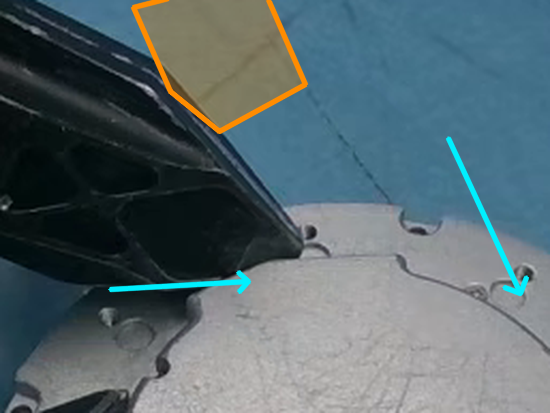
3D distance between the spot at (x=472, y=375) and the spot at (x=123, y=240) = 2 inches
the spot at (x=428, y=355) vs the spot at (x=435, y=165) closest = the spot at (x=428, y=355)
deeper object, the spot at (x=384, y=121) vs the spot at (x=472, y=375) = the spot at (x=384, y=121)
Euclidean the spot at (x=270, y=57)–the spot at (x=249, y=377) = 5 inches
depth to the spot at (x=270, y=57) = 9 inches
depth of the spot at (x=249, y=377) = 4 inches
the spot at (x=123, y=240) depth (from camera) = 4 inches
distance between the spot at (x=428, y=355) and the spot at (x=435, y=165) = 4 inches
